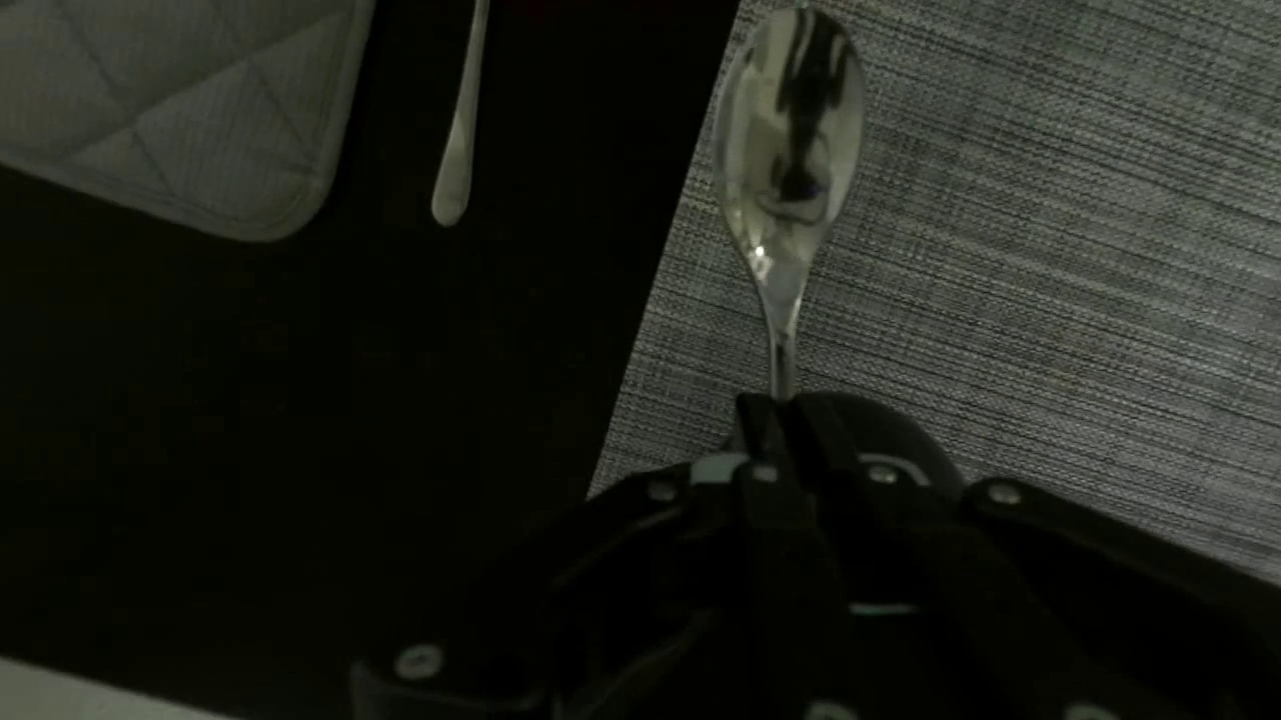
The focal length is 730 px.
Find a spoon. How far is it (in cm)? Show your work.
Location: (794, 93)
Edge pixels: (718, 192), (840, 212)
Apparent span = sqrt((840 - 718)**2 + (212 - 192)**2) = 124 px
True span ~ 2.8 cm
Distance = focal length * true span / apparent span = 730 * 2.8 / 124 = 16.5 cm
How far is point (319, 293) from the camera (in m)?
0.318
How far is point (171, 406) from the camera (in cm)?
33.6
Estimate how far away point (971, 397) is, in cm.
32.7
